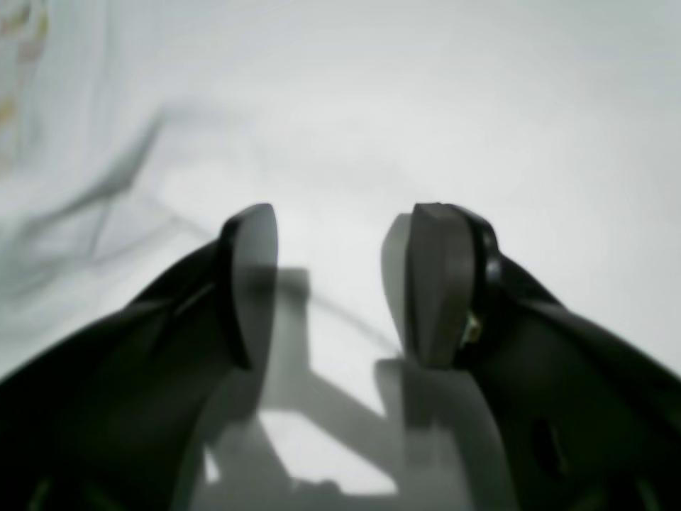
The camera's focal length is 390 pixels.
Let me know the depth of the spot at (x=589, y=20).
166 mm

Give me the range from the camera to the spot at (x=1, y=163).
159 mm

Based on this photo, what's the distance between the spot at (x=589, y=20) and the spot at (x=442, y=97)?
80 mm

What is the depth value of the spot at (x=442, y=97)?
156 mm

